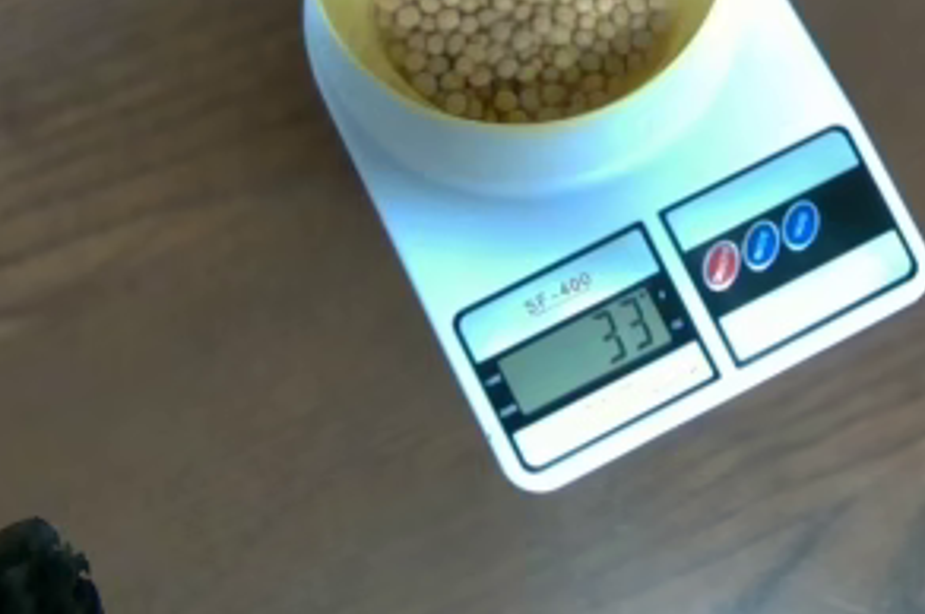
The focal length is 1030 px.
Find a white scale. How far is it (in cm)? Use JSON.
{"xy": [644, 292], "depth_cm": 32.4}
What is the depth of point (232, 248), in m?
0.348
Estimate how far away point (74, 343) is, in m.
0.340
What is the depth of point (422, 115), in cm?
27.6
